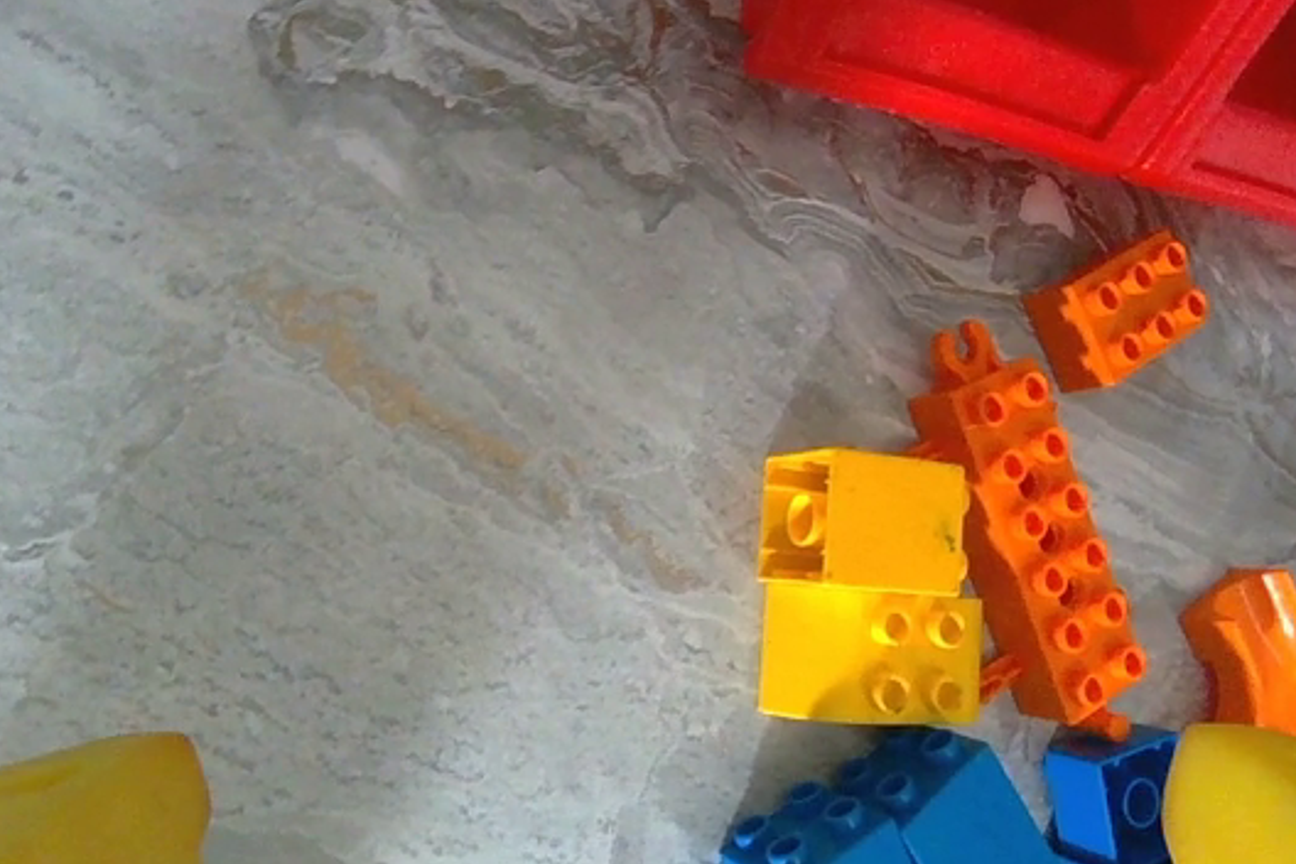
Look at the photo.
In a horizontally flipped copy of this photo, which side would the orange brick at <1127, 310> be on compared with the yellow brick at <855, 519>, left or right?
left
Scanning the image from left to right, is the orange brick at <1127, 310> passed before the yellow brick at <855, 519>?
no
